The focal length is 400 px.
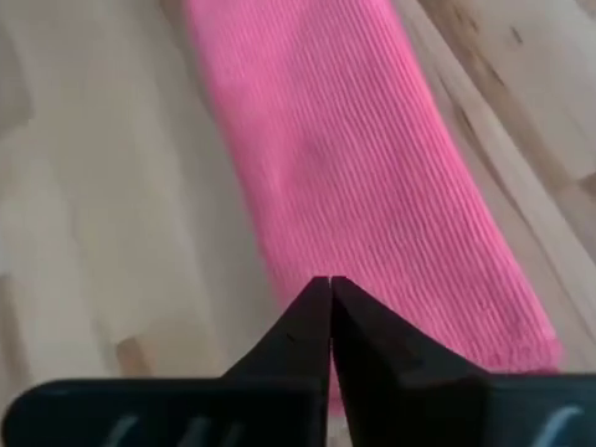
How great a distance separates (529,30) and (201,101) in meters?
0.131

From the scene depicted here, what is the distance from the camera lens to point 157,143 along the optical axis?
0.178m

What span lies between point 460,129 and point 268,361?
0.387ft

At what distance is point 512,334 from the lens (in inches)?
4.70

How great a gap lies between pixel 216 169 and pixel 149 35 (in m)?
0.080

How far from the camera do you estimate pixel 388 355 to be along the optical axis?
6.3 centimetres

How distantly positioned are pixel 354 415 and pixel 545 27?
14.8 centimetres

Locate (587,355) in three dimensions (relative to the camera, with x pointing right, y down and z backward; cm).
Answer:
(8.9, 4.1, -12.3)

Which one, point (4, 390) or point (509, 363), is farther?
point (4, 390)

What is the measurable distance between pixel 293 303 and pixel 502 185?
9.3cm

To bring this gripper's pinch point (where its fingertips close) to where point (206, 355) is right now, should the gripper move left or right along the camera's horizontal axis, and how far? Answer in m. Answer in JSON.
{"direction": "left", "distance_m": 0.045}

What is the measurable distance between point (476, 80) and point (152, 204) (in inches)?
5.43

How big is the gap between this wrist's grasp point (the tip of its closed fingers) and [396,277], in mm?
33

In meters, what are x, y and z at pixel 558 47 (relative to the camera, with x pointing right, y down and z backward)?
(0.092, -0.062, -0.141)

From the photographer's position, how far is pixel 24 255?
7.30 inches

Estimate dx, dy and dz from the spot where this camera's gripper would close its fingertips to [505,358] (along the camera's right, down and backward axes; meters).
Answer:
(0.052, 0.021, -0.010)

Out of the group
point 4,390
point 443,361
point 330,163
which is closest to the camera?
point 443,361

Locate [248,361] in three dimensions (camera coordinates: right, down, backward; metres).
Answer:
(-0.008, 0.021, -0.062)

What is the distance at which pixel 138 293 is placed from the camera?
0.166 meters

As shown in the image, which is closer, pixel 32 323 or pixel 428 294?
pixel 428 294

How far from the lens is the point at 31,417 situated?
1.36 inches

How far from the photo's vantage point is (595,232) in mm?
128

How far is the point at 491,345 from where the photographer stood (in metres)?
0.121

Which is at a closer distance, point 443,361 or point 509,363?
point 443,361

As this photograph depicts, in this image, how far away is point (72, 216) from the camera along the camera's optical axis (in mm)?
182

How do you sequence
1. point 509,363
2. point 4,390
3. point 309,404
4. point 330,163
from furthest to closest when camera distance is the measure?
point 4,390 > point 330,163 > point 509,363 > point 309,404

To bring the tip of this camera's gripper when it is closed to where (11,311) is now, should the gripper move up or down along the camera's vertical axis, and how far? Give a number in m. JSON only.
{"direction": "down", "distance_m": 0.021}
